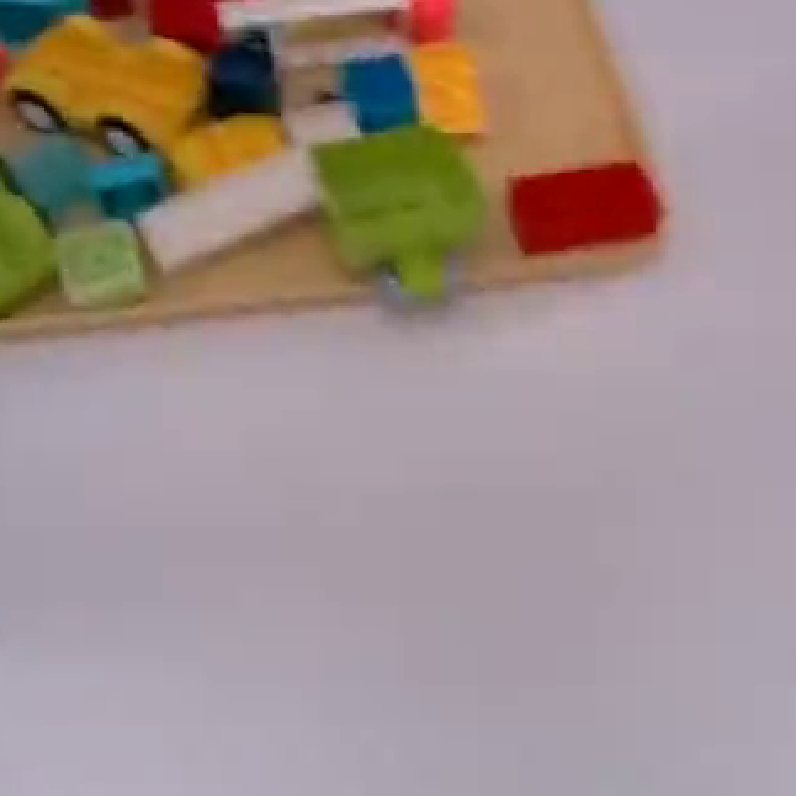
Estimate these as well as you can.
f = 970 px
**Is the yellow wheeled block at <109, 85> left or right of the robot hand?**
left

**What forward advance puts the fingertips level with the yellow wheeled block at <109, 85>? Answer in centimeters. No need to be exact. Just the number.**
41

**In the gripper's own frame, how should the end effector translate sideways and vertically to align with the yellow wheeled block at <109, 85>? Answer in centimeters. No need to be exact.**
15 left, then 4 down

